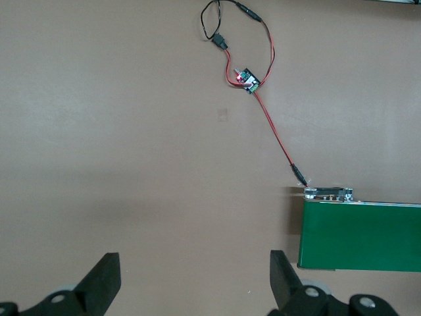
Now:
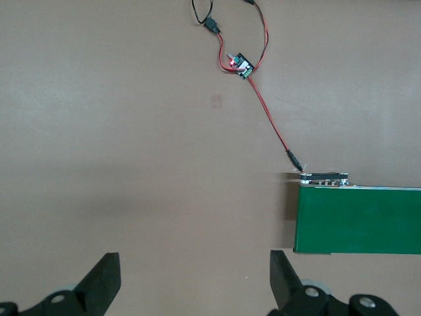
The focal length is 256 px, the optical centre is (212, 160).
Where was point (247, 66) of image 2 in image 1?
[254, 81]
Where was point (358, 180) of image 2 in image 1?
[362, 196]
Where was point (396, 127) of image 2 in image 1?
[400, 143]
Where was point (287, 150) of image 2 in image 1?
[291, 164]
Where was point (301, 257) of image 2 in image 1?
[305, 272]
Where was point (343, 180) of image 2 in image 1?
[348, 196]
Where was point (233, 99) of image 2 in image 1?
[239, 113]
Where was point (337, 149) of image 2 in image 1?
[342, 164]
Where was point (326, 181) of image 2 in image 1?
[331, 196]
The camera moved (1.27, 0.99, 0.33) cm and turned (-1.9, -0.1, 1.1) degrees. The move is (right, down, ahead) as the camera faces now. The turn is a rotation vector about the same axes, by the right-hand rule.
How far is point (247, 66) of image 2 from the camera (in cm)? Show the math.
In image 1: (254, 81)
Lens distortion: small
Without the rotation = (254, 81) rotated by (1.9, 0.1, -1.1) degrees = (253, 71)
Shift in x = 253 - 247 = 6 px, too small to triangulate
Depth by eye ≈ 56.5 cm
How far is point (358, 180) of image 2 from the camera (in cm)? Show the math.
In image 1: (362, 196)
Lens distortion: small
Without the rotation = (362, 196) rotated by (1.9, 0.1, -1.1) degrees = (363, 185)
Shift in x = 363 - 358 = 5 px, too small to triangulate
Depth by eye ≈ 61.6 cm
